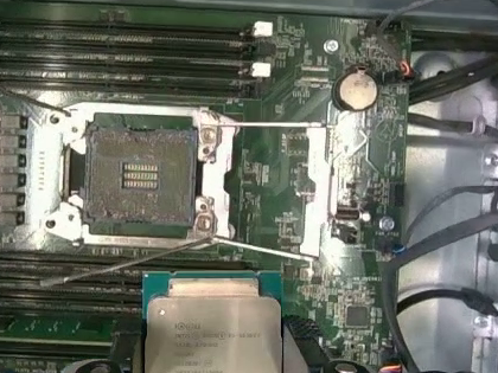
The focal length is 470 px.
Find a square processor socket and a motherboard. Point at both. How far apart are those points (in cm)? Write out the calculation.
Square processor socket: at (140, 171), depth: about 25.1 cm
Motherboard: at (42, 147), depth: about 25.2 cm
Difference across the image: about 5.5 cm
Depth difference = 25.2 - 25.1 = 0.1 cm
Straight-line distance = sqrt(difference across the image^2 + depth difference^2) = sqrt(5.5^2 + 0.1^2) = 5.5 cm
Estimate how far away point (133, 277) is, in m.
0.253
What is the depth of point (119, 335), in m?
0.129
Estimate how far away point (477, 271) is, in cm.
27.1
